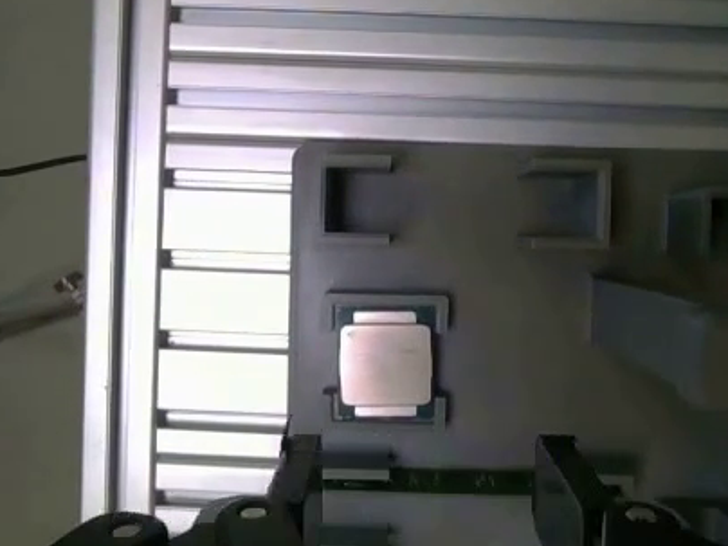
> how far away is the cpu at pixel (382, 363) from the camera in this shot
About 32.8 centimetres from the camera.
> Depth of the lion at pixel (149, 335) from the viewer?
This photo doesn't show any lion.
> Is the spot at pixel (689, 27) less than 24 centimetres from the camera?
no
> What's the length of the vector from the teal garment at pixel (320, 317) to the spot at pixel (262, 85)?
There isn't a teal garment in this view.
